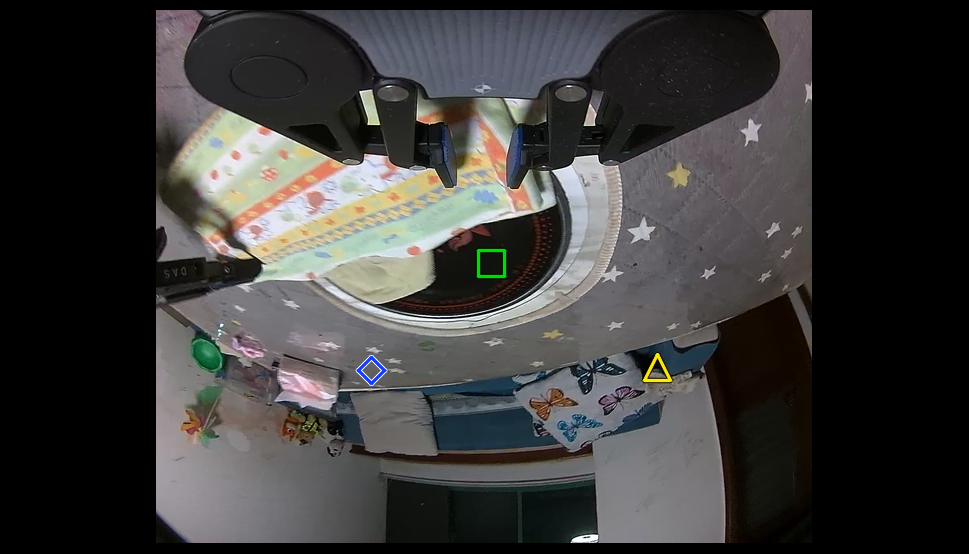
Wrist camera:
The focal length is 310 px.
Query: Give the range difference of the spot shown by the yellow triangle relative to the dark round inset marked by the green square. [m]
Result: 0.865 m
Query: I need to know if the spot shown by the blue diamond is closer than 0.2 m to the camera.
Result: no
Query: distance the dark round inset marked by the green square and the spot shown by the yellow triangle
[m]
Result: 1.263 m
